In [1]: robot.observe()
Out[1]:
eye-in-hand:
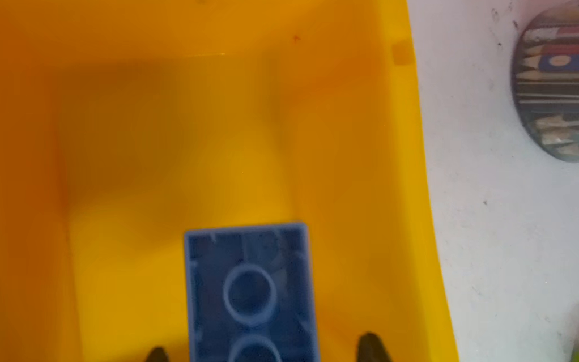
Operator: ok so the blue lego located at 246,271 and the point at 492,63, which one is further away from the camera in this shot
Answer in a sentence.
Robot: Comparing the point at 492,63 and the blue lego located at 246,271, the more distant object is the point at 492,63.
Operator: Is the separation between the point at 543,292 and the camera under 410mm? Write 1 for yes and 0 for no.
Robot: 1
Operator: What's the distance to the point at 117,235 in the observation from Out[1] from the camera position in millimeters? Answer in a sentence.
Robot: The scene depth at the point at 117,235 in the observation from Out[1] is 148mm.
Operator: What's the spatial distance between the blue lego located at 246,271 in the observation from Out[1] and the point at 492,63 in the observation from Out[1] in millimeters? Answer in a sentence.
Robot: The estimated distance from the point at 492,63 in the observation from Out[1] to the blue lego located at 246,271 in the observation from Out[1] is 198mm.
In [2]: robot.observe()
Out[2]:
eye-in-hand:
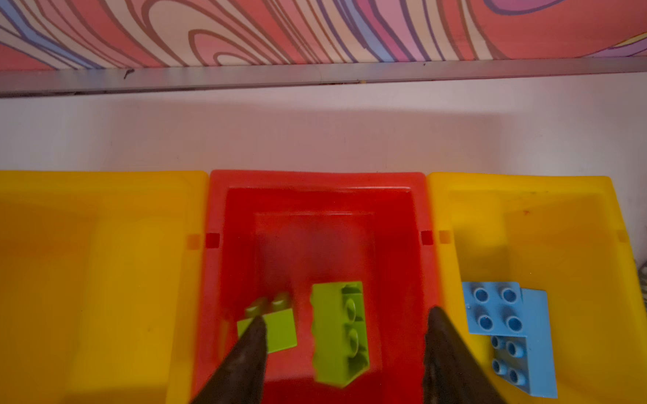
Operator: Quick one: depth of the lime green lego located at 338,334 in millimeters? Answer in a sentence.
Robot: The lime green lego located at 338,334 lies at roughly 143mm from the camera.
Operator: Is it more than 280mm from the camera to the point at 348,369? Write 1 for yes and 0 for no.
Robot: 0
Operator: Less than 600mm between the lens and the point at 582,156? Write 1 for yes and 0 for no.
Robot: 1
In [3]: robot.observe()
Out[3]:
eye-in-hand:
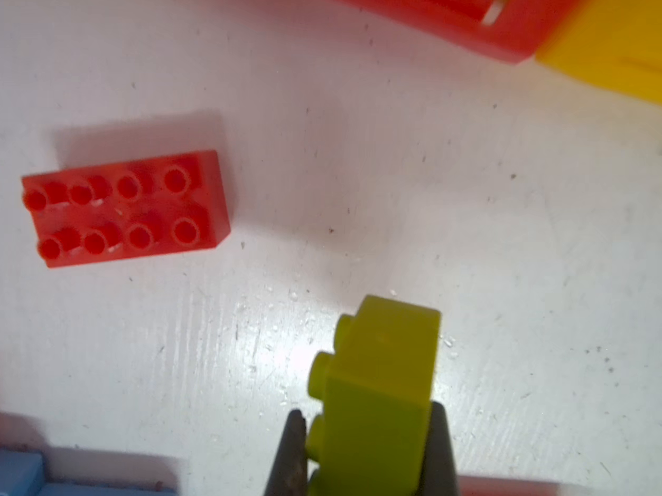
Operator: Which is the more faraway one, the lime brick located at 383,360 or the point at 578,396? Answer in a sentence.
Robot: Between the point at 578,396 and the lime brick located at 383,360, the one that lies farther from the camera is the point at 578,396.
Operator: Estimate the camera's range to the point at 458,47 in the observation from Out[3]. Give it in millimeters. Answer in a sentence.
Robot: The point at 458,47 in the observation from Out[3] is at a depth of 124mm.
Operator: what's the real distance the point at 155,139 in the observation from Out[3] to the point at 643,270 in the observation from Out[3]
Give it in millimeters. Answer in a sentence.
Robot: As the crow flies, the point at 155,139 in the observation from Out[3] to the point at 643,270 in the observation from Out[3] is 196mm.
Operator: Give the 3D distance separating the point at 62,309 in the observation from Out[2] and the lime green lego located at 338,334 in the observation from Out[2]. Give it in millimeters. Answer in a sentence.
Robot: The estimated distance from the lime green lego located at 338,334 in the observation from Out[2] to the point at 62,309 in the observation from Out[2] is 193mm.
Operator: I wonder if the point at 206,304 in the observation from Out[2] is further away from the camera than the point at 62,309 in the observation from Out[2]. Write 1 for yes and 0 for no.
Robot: 0
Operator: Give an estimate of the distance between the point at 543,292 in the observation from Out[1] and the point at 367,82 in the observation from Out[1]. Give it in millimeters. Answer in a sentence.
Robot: Taking depth into account, the point at 543,292 in the observation from Out[1] and the point at 367,82 in the observation from Out[1] are 188mm apart.
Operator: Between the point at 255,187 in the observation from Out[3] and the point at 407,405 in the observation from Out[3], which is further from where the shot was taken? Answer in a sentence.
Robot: Out of the point at 407,405 in the observation from Out[3] and the point at 255,187 in the observation from Out[3], the one further from the camera is the point at 255,187 in the observation from Out[3].
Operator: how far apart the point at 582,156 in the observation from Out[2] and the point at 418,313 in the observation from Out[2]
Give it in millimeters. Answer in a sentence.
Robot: A straight line from the point at 582,156 in the observation from Out[2] to the point at 418,313 in the observation from Out[2] would be 260mm long.
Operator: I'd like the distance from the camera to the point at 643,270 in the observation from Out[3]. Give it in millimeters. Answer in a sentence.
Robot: The camera is separated from the point at 643,270 in the observation from Out[3] by 148mm.
